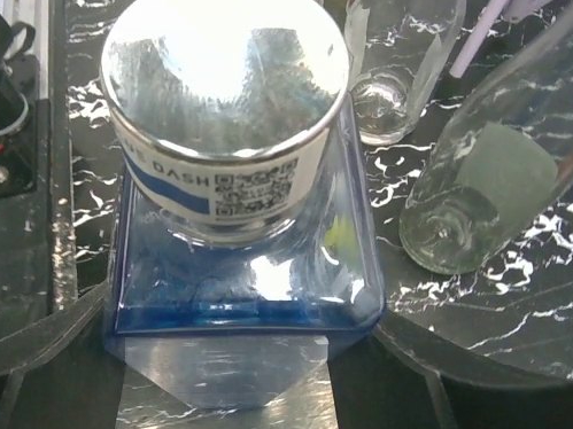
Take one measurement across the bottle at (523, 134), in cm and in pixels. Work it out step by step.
Physical span ≈ 7.6 cm
Endpoints: (477, 88), (572, 183)
Span in pixels = √((572 - 477)² + (183 - 88)²) = 134 px
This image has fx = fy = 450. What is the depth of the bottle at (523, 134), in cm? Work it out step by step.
Depth = focal length × physical span / span in pixels = 450 × 7.6 / 134 = 25.5 cm
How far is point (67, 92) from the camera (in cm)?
51.5
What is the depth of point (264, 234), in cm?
8.5
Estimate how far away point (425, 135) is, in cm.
45.2
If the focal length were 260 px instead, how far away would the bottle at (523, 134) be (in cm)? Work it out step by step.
Depth = focal length × physical span / span in pixels = 260 × 7.6 / 134 = 14.7 cm
